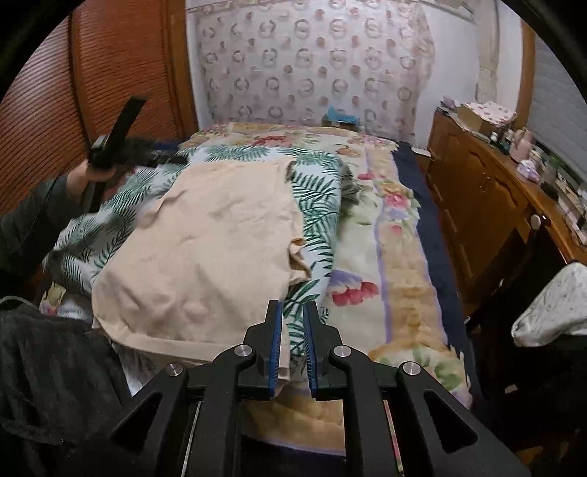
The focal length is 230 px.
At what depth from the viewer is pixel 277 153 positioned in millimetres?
487

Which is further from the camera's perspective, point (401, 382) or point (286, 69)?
point (286, 69)

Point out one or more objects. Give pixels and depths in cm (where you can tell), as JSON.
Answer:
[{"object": "garment", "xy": [206, 250]}, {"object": "dark sleeve", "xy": [55, 367]}, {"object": "floral bedspread", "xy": [396, 257], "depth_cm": 63.0}]

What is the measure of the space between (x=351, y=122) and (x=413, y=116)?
2.011 feet

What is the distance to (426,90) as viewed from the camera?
1423 millimetres

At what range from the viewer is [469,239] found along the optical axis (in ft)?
3.571

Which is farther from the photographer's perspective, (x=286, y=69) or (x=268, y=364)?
(x=286, y=69)

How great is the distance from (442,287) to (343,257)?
12.13 inches

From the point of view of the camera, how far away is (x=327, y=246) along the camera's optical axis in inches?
11.23

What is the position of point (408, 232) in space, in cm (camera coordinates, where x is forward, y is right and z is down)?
(70.5, 38.3, -6.4)

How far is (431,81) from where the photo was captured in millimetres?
1339

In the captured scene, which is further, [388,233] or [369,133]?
[369,133]

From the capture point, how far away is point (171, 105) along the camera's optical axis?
112.0cm

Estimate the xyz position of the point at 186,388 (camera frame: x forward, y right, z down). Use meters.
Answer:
(0.063, -0.038, 0.047)

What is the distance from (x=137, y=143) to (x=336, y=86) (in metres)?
2.020

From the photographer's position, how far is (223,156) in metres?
0.491

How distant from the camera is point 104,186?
0.253 metres

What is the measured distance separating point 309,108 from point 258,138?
93.2cm
